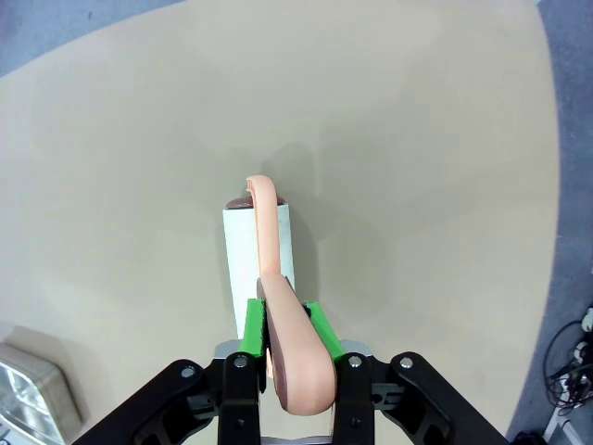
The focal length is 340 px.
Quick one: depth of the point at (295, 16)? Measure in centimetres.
21.8
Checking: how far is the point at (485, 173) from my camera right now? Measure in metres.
0.219
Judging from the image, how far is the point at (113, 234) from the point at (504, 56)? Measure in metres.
0.362
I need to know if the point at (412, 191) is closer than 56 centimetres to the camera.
yes
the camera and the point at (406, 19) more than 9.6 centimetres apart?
yes
